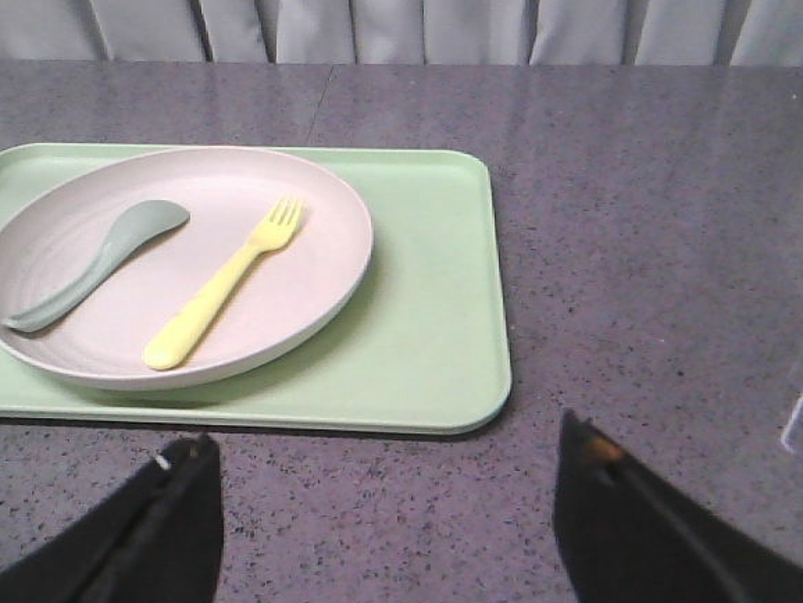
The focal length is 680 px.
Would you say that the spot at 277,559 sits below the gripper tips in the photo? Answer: Yes.
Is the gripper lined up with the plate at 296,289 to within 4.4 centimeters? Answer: No
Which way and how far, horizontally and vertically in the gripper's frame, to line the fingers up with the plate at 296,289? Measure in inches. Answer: Move the gripper 1.9 inches left and 2.7 inches down.
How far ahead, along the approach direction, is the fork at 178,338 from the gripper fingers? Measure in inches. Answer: That'd be 9.5 inches.
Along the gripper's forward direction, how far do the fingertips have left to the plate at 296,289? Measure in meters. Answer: That'd be 0.286 meters.
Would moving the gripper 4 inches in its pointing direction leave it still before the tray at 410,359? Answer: Yes
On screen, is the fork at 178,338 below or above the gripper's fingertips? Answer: In the 2D image, the fork at 178,338 is above the gripper's fingertips.
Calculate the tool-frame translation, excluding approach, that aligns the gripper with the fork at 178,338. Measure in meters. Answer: The alignment correction needed for the fork at 178,338 in the gripper frame is 0.109 meters left and 0.081 meters down.
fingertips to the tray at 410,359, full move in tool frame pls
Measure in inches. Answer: The fingertips will meet the tray at 410,359 after a gripper-frame move of 0.6 inches right, 3.5 inches down and 9.0 inches forward.
